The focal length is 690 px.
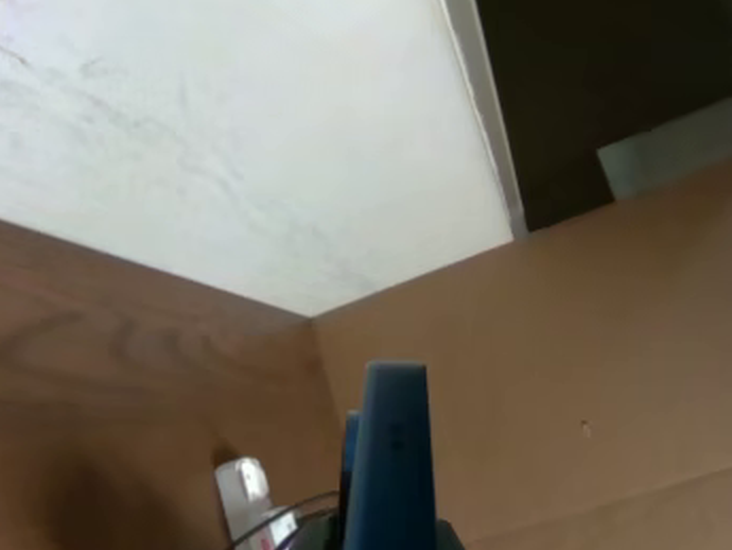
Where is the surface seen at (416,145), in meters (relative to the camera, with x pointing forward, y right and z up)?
(0.623, 0.046, 0.115)

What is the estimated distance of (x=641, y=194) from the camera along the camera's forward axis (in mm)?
1008

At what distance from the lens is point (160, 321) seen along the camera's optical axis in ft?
2.272

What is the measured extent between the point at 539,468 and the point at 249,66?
752mm

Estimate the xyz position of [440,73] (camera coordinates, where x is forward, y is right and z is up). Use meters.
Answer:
(0.520, 0.056, 0.149)

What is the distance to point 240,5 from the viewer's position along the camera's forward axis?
0.384 meters

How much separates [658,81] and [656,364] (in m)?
0.388

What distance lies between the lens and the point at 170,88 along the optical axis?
17.10 inches

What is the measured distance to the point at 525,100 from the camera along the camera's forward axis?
0.859 metres

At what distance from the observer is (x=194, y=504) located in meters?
0.630

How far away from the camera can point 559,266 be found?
102.4 centimetres

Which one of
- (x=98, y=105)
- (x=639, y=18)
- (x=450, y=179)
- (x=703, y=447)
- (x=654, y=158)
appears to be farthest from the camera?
(x=654, y=158)

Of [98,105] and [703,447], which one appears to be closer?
[98,105]

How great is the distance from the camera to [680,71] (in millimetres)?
933

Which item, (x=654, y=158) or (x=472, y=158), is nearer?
(x=472, y=158)

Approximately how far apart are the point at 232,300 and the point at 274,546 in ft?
1.110

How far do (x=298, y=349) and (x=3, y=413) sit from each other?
23.95 inches

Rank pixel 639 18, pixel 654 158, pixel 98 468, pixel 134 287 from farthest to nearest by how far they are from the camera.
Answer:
pixel 654 158 → pixel 639 18 → pixel 134 287 → pixel 98 468

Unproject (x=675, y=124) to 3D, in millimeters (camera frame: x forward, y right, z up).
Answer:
(1039, 469, 227)

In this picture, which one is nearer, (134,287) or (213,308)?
(134,287)

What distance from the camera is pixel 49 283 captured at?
0.553 metres

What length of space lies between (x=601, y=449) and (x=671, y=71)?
526 mm

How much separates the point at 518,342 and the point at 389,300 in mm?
216
